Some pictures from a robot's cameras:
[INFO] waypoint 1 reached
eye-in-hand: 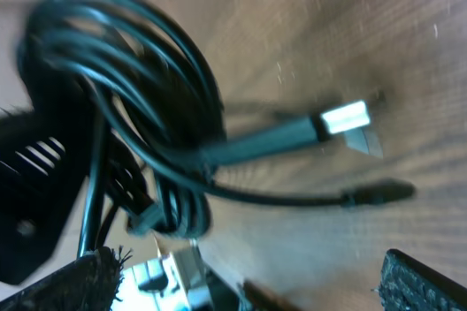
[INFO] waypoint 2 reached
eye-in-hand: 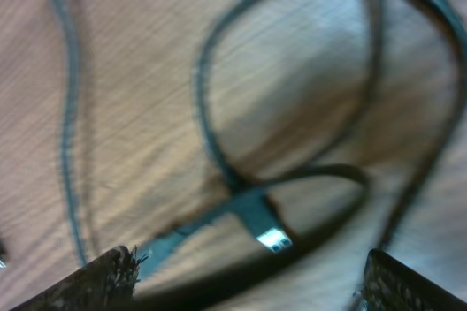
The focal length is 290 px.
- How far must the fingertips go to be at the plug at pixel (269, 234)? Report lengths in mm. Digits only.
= 48
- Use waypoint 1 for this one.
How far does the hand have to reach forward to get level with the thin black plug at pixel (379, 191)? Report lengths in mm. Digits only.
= 88
